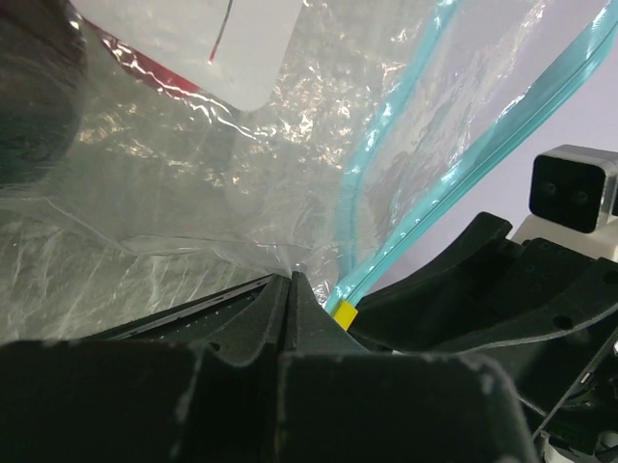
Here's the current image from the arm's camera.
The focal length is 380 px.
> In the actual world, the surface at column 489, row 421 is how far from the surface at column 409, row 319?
About 7.2in
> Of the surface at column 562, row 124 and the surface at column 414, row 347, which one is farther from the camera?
The surface at column 562, row 124
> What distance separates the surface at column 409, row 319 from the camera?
About 8.1in
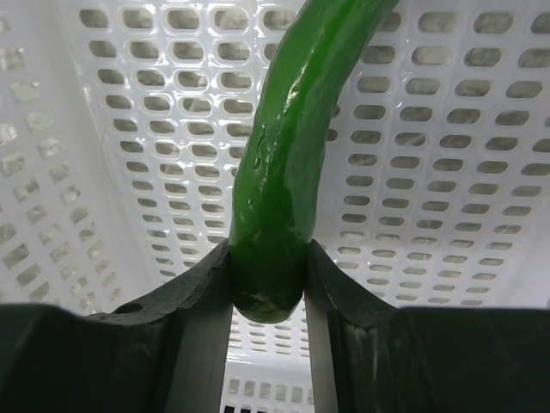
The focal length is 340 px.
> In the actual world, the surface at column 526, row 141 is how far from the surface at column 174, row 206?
About 5.6in
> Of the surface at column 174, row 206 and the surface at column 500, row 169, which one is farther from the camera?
The surface at column 174, row 206
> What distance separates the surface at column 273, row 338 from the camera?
About 8.2in
